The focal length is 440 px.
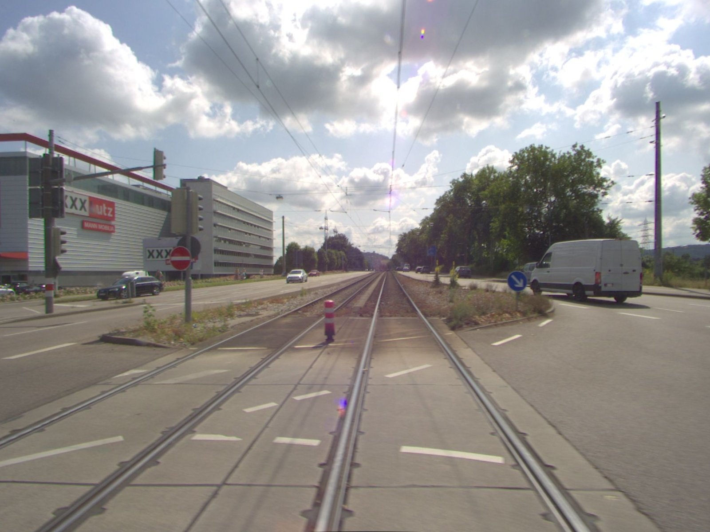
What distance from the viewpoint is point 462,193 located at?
74.6 metres

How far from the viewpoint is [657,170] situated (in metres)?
30.1

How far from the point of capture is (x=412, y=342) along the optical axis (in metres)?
8.59

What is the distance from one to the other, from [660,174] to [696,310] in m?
19.2

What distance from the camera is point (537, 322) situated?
1132 cm

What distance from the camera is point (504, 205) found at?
49517 millimetres

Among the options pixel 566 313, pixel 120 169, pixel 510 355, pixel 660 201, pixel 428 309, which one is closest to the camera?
pixel 510 355

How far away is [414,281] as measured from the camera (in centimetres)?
4157

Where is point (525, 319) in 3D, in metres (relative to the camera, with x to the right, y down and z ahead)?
(4.48, 1.37, 11.39)

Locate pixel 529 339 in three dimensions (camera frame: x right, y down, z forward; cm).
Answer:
(359, 147, 888)

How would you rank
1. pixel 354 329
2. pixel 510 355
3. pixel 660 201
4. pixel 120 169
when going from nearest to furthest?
pixel 510 355 → pixel 354 329 → pixel 120 169 → pixel 660 201

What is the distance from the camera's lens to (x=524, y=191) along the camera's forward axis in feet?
150

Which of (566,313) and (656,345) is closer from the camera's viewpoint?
(656,345)

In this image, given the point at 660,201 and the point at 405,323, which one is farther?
the point at 660,201

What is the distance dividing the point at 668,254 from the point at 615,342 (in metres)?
33.8

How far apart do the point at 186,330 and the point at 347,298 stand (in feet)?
48.4

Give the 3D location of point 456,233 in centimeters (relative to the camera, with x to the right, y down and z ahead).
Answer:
(1845, -570, 7898)

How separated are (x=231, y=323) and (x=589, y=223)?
131 feet

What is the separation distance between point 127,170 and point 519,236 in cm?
4049

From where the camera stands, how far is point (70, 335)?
10.5 m

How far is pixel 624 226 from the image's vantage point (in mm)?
43670

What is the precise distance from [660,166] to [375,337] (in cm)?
3046
